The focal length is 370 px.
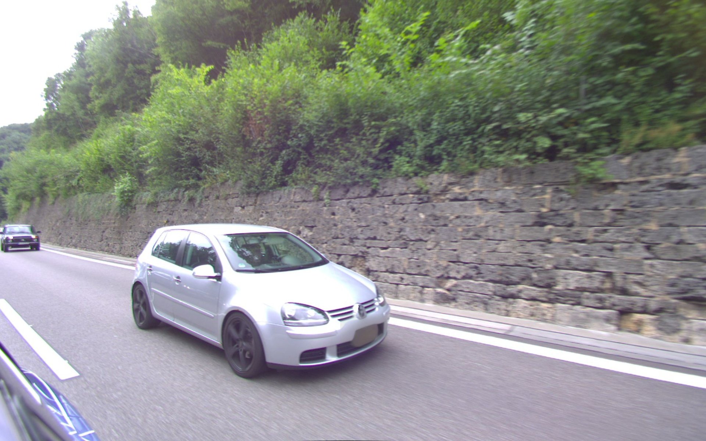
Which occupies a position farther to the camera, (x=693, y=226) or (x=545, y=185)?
(x=545, y=185)

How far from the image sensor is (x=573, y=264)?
4957 mm

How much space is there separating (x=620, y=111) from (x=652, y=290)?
93.1 inches

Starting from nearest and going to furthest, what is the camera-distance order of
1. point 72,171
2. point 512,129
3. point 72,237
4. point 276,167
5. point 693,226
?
point 693,226
point 512,129
point 276,167
point 72,237
point 72,171

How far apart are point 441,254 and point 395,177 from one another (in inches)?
76.3

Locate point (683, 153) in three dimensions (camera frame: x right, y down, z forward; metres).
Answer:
(4.09, -0.78, 4.47)

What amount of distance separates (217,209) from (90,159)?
54.7ft

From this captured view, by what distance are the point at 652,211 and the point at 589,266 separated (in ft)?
3.16

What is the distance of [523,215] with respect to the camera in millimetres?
5539

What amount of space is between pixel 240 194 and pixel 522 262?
7.95 meters

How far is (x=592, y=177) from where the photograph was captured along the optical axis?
5005 millimetres

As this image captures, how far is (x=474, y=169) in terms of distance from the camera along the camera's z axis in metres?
6.16

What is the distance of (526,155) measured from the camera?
552cm

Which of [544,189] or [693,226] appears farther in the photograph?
[544,189]

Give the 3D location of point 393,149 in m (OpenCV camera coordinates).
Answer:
(1.00, -1.48, 8.02)

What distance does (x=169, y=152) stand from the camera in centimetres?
1392

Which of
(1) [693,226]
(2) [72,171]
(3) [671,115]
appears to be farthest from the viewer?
(2) [72,171]

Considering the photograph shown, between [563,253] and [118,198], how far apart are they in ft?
64.7

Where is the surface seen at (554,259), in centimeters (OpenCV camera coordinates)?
(287, 55, 509)

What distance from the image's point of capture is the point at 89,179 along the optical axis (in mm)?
22876

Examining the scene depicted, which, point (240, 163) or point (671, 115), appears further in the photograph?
point (240, 163)

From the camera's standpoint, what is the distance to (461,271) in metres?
5.91

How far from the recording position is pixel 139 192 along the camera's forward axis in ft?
56.0
